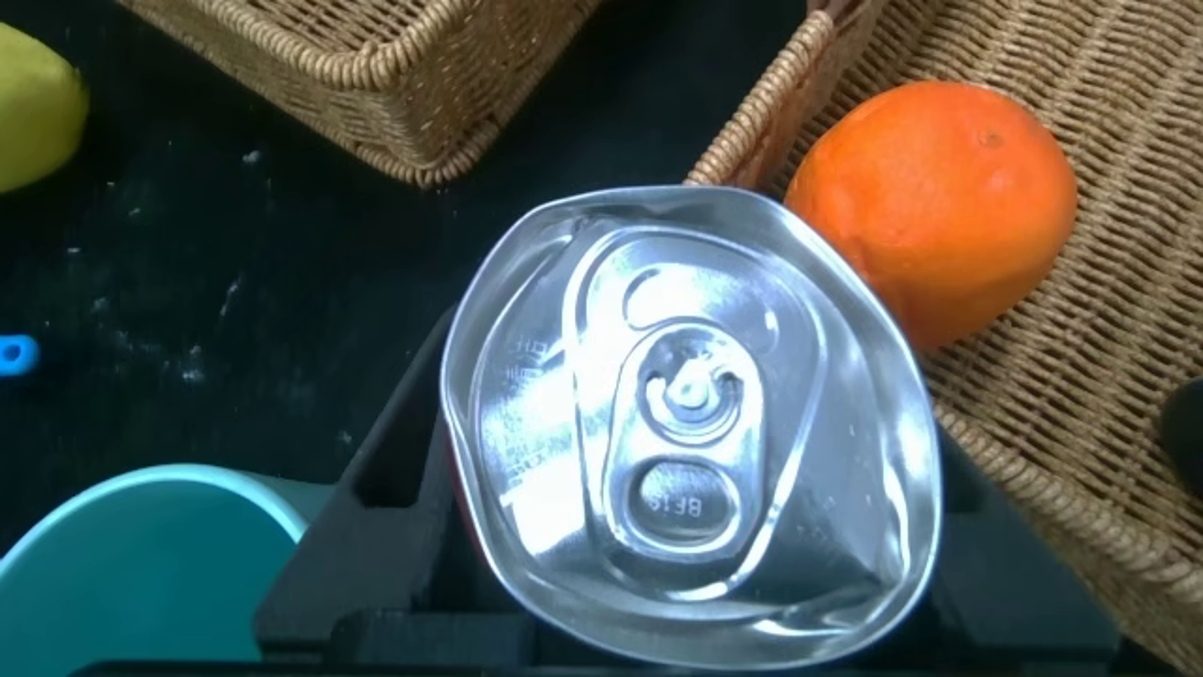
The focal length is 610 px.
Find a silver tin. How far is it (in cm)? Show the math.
Position in the image: (687, 407)
Edges: (450, 427), (935, 427)
Apparent size = 935 - 450 = 485 px
Real size ≈ 6.5 cm
Distance = focal length × real size / apparent size = 610 × 6.5 / 485 = 8.2 cm
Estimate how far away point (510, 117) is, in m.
0.241
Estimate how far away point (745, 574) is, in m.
0.076
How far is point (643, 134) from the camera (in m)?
0.238
